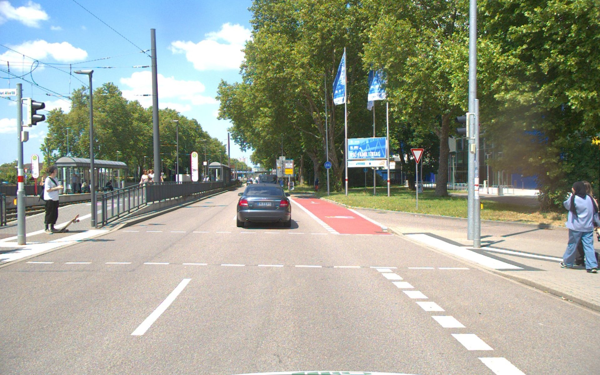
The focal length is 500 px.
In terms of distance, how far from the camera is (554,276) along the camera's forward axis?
321 inches

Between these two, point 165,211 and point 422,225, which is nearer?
point 422,225

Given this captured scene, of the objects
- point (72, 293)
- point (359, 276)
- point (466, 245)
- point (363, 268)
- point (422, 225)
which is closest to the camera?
point (72, 293)

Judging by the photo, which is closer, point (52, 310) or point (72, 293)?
point (52, 310)

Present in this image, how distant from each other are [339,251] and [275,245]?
5.51 feet

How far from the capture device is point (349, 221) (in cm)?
1965

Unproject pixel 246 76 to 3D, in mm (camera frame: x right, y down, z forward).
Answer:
(-5974, -10505, 51328)

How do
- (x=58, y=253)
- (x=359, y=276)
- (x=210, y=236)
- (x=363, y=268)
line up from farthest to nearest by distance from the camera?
(x=210, y=236) → (x=58, y=253) → (x=363, y=268) → (x=359, y=276)

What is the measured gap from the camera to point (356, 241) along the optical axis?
13240mm

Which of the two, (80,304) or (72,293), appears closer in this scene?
(80,304)

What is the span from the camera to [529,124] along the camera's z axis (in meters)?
22.2

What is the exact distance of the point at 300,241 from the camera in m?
13.0

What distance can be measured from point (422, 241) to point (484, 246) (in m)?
1.62

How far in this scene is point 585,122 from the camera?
19.0 meters

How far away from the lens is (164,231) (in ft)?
49.5

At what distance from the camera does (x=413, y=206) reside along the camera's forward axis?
26564 millimetres

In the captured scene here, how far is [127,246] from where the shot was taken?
11.5 metres

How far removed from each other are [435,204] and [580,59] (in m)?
9.84

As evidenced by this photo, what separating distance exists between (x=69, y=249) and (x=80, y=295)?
4.76 meters

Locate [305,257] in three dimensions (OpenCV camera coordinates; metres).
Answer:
(0.02, 1.42, 10.19)

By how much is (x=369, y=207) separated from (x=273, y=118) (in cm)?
2246

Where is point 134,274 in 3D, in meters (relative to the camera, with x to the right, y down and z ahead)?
(-2.71, 1.37, 8.02)

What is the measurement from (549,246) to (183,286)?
9.55 m
